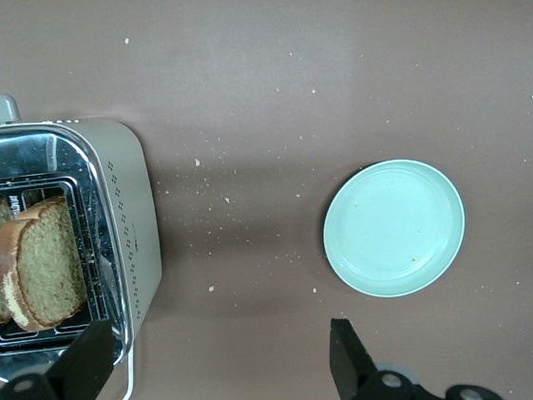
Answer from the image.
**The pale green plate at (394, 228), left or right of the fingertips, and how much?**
right 22.2 cm

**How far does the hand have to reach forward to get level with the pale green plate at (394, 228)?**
35.9 cm

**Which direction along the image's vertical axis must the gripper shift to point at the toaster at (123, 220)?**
up

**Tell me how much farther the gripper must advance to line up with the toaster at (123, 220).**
20.0 cm

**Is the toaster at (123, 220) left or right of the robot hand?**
left

